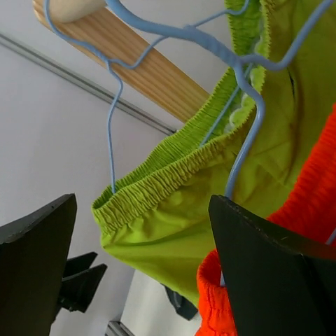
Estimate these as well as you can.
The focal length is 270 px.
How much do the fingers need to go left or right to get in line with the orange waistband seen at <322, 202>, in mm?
128 millimeters to the right
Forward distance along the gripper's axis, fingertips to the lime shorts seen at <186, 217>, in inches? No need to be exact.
about 3 inches
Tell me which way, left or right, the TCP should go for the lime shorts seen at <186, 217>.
right
